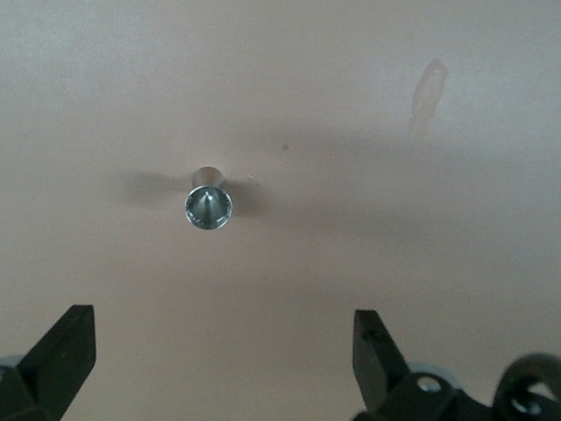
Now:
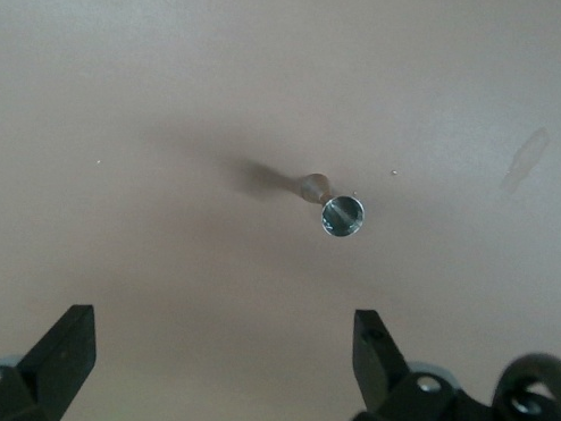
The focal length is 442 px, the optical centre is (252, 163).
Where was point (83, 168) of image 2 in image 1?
out of view
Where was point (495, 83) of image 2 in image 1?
[368, 26]
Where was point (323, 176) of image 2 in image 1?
[211, 168]
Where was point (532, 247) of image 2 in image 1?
[463, 188]
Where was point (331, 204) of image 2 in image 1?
[196, 198]
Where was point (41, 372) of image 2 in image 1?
on the gripper
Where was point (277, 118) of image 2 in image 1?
[145, 121]
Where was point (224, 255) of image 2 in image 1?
[134, 272]
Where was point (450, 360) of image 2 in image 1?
[409, 325]
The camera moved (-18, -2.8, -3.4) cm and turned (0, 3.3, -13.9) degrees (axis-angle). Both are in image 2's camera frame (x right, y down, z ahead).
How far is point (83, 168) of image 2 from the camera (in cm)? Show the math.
Same point in image 1: out of view, so can't triangulate
Depth ≈ 55.6 cm
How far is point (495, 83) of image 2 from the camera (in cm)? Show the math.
Same point in image 1: (368, 26)
Lens distortion: small
Without the rotation = (368, 26) rotated by (0, -3.3, 13.9) degrees = (370, 56)
Parallax in x = 370 - 495 = -125 px
Pixels from centre = 370 - 252 = 118 px
Depth = (focal length · move right - pixels from centre · move ahead) / parallax = (442 · (-18) - 118 · (-3.4)) / (-125) = (-7956 - (-401.2)) / (-125) = -7554.8 / (-125) = 60.4 cm
